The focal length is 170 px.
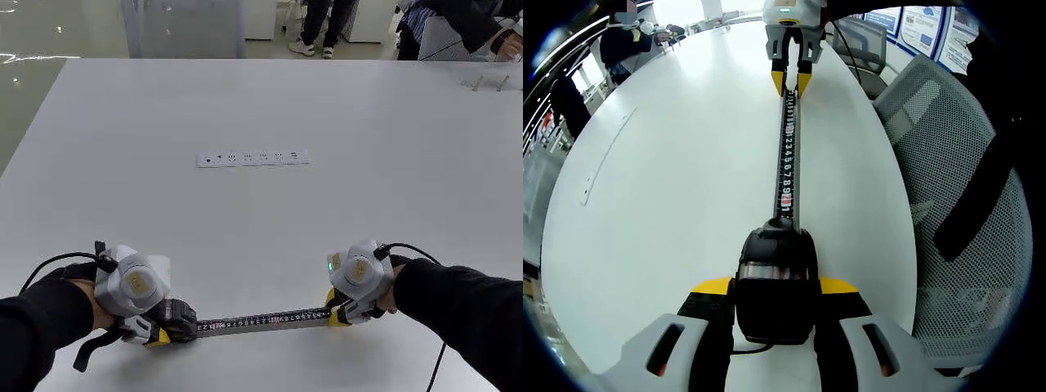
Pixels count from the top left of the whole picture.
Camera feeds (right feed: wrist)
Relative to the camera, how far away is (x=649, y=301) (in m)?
0.131

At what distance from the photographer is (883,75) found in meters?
1.121

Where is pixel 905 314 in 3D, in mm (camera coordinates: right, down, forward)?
(141, 130, 123)

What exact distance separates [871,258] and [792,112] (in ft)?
0.714

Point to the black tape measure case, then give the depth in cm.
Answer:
[777, 282], 7.7 cm

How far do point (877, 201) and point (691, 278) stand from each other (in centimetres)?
22.1

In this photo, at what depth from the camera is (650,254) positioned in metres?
0.156

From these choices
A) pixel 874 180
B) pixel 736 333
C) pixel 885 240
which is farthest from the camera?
pixel 874 180

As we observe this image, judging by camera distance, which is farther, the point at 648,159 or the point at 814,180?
the point at 648,159

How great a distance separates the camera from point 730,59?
1.234 feet

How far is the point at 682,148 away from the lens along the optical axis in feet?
0.723

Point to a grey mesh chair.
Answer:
(930, 164)

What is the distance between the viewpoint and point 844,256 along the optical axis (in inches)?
6.12

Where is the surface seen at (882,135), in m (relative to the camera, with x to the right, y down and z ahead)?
(0.161, -0.101, 0.225)

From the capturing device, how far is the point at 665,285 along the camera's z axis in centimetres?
14.2

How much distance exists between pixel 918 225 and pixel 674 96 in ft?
1.745

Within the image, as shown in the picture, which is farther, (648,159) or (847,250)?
(648,159)

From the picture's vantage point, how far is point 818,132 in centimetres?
22.4

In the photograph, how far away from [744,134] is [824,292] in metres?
0.214
